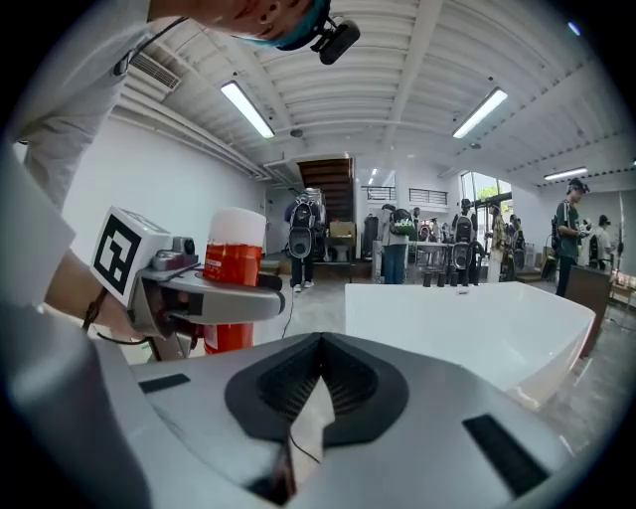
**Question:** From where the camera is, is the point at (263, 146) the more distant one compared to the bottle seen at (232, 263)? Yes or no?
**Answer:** Yes.

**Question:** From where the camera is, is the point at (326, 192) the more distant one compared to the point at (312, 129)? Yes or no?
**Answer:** Yes.

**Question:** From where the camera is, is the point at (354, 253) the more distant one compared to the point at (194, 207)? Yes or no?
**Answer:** Yes.

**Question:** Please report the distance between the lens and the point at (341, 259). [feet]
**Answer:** 11.0 ft.

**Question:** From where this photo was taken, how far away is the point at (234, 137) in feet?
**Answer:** 7.6 ft.

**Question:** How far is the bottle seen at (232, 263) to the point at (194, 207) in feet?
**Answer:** 10.0 ft.

